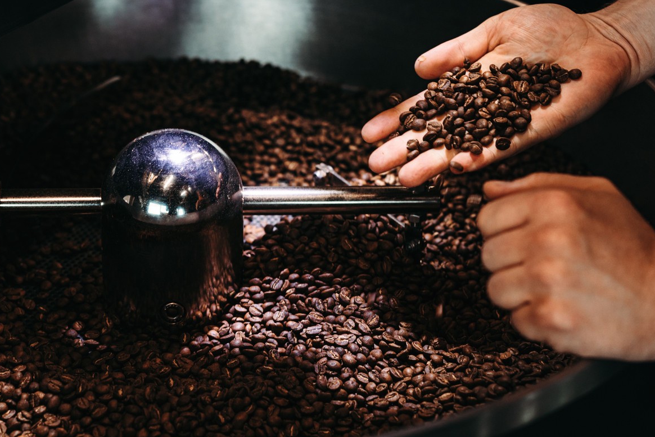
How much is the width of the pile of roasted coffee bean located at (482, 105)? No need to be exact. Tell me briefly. Best guess: 0.06 m.
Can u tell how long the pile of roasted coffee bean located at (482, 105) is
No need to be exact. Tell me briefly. I'd guess 0.13 m.
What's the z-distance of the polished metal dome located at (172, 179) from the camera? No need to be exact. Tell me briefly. Depth: 0.92 m.
